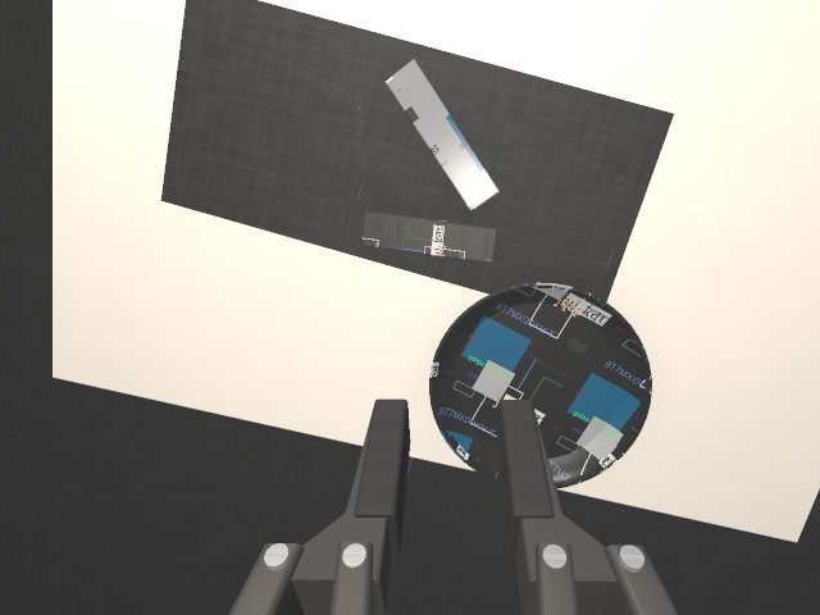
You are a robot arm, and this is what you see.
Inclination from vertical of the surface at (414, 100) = 90 degrees
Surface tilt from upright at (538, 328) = 90 degrees
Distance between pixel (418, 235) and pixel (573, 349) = 19 cm
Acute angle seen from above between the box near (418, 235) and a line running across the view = 6 degrees
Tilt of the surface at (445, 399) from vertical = 55 degrees
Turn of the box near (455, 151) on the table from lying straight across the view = 55 degrees
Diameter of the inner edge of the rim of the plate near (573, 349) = 21 cm
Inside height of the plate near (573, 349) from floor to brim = 2 cm
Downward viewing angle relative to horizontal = 74 degrees
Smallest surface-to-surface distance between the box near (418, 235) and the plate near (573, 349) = 3 cm
